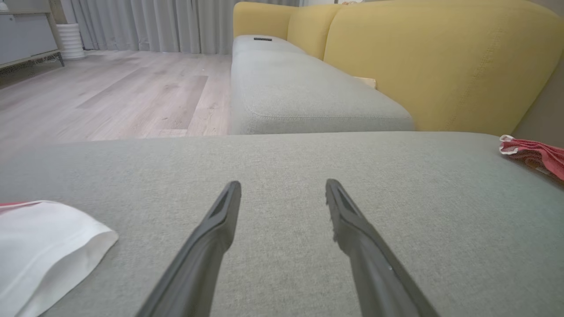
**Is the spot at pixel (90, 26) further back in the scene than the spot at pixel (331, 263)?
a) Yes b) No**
a

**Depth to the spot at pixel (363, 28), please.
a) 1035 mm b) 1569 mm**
a

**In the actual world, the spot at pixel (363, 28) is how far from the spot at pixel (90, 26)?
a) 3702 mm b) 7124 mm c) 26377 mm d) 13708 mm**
a

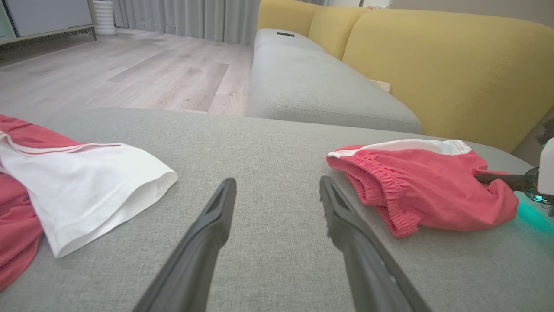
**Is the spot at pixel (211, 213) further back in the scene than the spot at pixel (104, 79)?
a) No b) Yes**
a

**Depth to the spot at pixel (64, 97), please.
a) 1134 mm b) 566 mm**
a

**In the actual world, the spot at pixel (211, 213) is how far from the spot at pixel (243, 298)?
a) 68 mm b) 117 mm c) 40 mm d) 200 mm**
b

